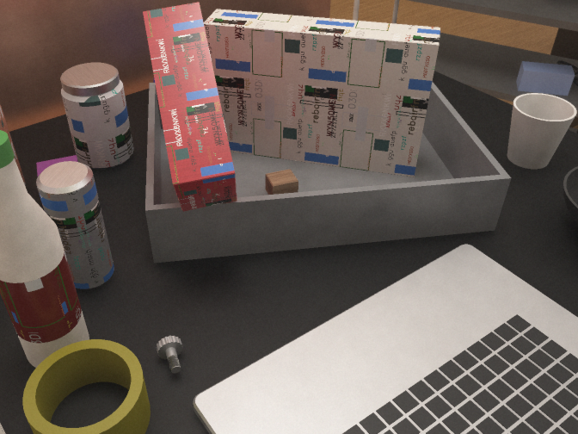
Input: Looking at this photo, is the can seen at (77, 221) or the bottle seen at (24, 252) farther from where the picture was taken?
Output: The can, I'd say.
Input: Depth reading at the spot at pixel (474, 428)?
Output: Approximately 0.490 m.
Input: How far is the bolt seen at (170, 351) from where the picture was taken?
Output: I'd say 0.533 m.
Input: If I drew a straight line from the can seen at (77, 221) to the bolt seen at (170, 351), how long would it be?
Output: Best guess: 0.154 m.
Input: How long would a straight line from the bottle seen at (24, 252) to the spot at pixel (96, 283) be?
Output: Around 0.167 m.
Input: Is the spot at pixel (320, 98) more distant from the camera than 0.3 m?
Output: Yes
